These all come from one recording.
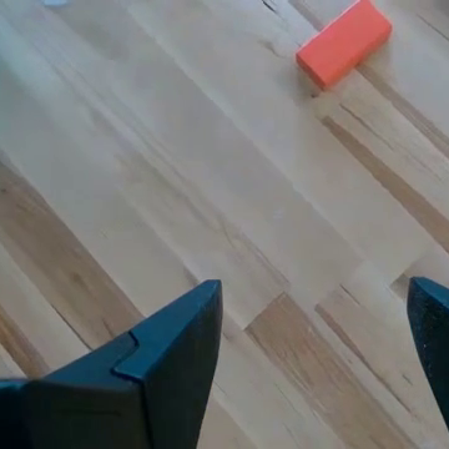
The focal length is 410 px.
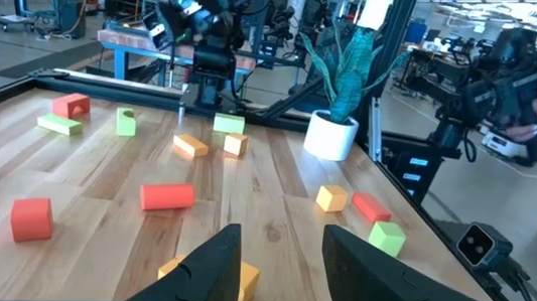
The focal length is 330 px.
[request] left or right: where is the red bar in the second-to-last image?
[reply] right
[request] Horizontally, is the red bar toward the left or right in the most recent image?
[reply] left
